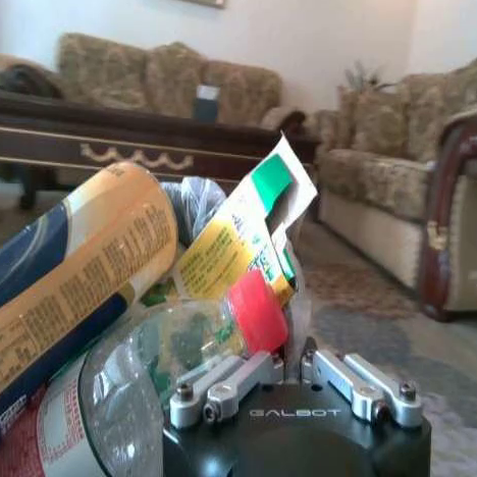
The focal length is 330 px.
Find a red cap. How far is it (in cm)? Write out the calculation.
Position in the image: (256, 306)
Edge pixels: (237, 320), (278, 303)
Size in the image = √((278 − 237)² + (320 − 303)²) = 44 px
True size ≈ 2.1 cm
Depth = focal length × true size / size in the image = 330 × 2.1 / 44 = 15.8 cm
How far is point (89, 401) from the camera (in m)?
0.15
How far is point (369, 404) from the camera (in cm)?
12.1
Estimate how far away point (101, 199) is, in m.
0.19
